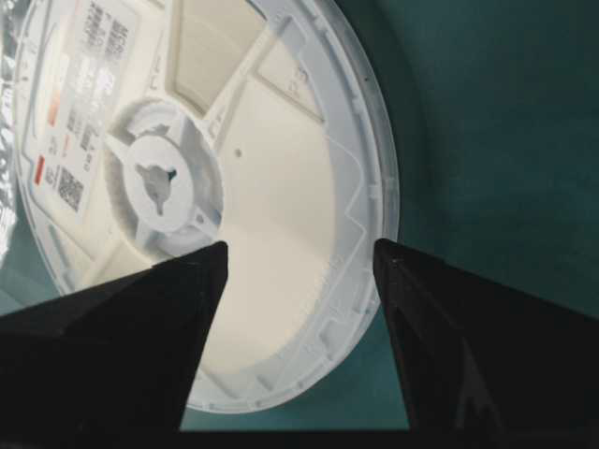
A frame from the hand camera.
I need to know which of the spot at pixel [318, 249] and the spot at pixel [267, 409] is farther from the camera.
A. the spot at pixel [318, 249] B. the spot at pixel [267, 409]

B

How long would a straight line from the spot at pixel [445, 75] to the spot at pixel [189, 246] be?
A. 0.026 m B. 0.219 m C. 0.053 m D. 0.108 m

D

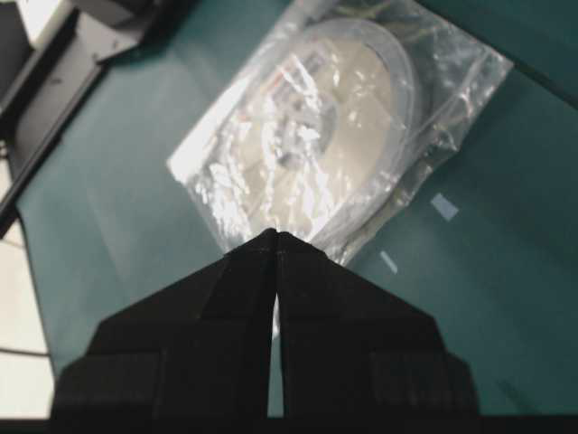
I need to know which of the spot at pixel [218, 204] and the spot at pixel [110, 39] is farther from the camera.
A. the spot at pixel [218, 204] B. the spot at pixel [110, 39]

B

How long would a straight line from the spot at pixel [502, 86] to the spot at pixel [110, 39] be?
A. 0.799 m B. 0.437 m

B

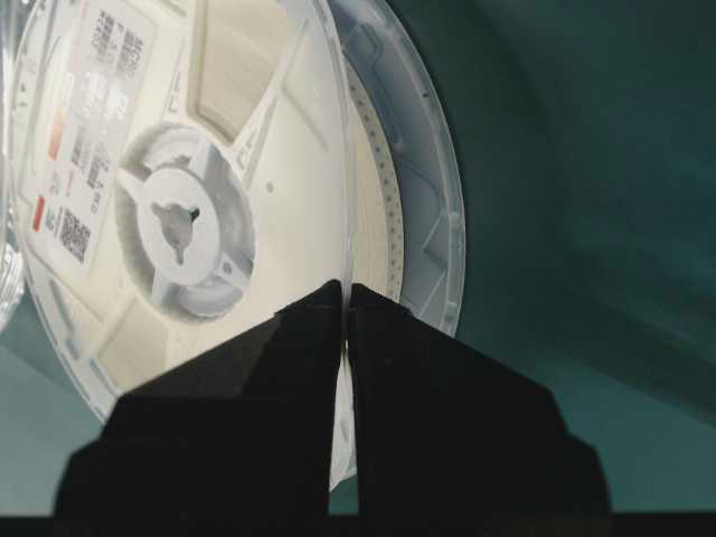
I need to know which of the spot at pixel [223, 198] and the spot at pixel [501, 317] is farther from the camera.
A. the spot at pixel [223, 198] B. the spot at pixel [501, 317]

A

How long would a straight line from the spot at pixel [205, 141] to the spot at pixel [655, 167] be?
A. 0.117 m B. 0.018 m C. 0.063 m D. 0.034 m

A

